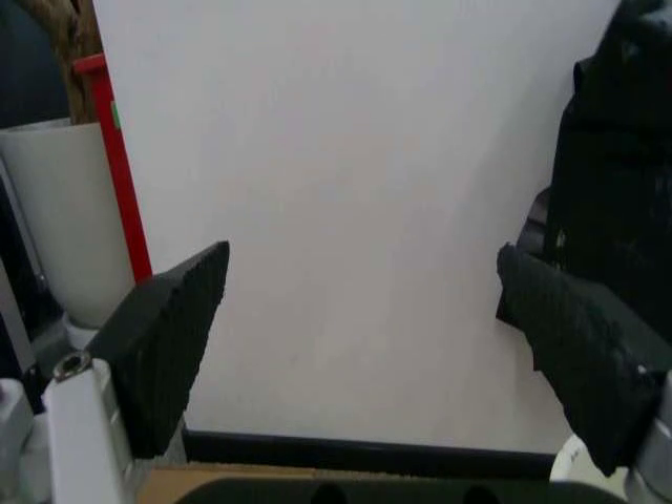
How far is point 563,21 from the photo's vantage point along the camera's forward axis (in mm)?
350

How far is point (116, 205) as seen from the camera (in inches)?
30.54

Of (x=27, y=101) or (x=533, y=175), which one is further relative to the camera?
(x=27, y=101)

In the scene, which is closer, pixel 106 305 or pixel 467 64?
pixel 467 64

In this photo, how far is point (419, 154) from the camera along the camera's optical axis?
1.263ft

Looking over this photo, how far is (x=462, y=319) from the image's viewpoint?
0.417 metres

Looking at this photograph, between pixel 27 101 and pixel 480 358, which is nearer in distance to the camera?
pixel 480 358

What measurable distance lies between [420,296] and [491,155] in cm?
14.6

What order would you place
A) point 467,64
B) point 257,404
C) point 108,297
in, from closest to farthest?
1. point 467,64
2. point 257,404
3. point 108,297

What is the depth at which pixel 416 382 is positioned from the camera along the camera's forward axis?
0.440 meters

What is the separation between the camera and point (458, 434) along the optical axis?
0.442 meters

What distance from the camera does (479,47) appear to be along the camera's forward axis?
0.351 meters

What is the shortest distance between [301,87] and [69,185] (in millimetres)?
675

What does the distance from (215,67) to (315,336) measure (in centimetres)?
27.7

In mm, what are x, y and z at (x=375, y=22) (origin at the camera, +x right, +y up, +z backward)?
(43, 182, -357)

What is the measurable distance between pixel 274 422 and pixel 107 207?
58.2cm

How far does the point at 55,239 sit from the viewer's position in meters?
0.805

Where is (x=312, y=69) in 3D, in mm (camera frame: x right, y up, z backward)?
(-24, 151, -373)

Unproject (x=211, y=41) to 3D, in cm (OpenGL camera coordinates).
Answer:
(-14.4, 18.6, -39.6)

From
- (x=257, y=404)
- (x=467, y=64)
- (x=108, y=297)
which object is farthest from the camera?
(x=108, y=297)

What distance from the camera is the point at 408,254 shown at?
0.415m

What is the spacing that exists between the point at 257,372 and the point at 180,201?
203mm

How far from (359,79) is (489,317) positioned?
10.24 inches
